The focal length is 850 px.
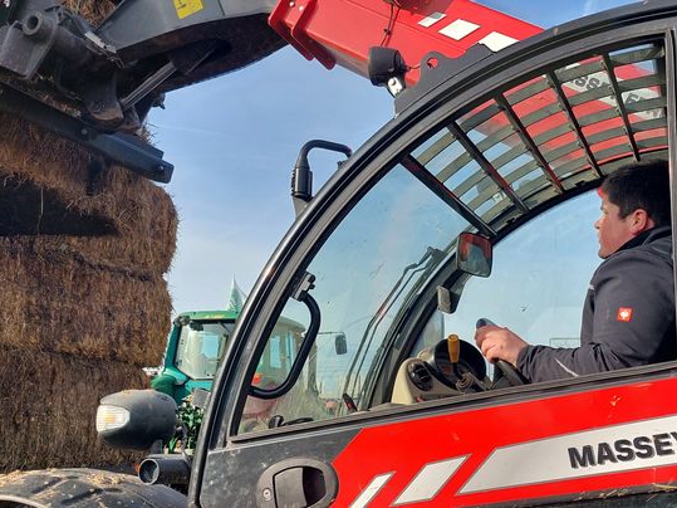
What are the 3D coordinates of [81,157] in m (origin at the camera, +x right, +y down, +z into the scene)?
(-1.66, -0.62, 5.54)

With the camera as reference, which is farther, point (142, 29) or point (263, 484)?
point (142, 29)

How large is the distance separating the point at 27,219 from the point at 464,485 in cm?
441

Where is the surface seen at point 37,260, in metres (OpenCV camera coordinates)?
(-2.05, 0.05, 5.88)

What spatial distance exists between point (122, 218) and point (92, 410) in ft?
4.57

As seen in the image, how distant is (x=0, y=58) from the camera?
13.3ft

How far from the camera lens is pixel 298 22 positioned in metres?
3.67

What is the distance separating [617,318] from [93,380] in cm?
491

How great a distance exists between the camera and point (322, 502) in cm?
206

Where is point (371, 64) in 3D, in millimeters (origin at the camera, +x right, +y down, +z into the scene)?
(105, -606, 2728)

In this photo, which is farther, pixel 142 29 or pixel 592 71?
pixel 142 29

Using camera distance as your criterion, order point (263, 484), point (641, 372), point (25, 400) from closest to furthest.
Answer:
point (641, 372) < point (263, 484) < point (25, 400)

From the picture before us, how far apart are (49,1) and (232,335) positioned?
2621 millimetres

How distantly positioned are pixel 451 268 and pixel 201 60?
5.76ft

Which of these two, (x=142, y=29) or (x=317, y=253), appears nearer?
(x=317, y=253)

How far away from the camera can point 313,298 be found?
95.7 inches

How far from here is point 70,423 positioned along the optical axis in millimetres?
5983

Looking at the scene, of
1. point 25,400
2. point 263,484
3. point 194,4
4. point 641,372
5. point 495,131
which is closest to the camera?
point 641,372

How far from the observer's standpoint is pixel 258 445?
219 centimetres

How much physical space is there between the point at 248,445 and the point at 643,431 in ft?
3.25

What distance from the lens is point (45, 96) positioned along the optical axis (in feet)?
15.1

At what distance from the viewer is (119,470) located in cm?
607

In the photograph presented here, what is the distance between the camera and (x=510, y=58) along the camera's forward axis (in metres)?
2.12
